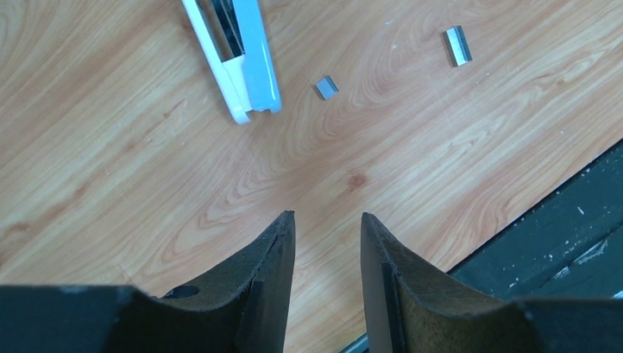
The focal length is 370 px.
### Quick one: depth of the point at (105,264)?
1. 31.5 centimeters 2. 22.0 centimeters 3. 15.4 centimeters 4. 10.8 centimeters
1

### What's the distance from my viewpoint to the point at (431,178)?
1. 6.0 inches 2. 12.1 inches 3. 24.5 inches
2

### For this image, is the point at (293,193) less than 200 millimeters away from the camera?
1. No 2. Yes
1

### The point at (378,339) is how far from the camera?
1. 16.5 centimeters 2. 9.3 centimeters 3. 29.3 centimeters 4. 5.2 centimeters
2

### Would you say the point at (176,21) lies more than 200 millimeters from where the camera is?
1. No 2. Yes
2

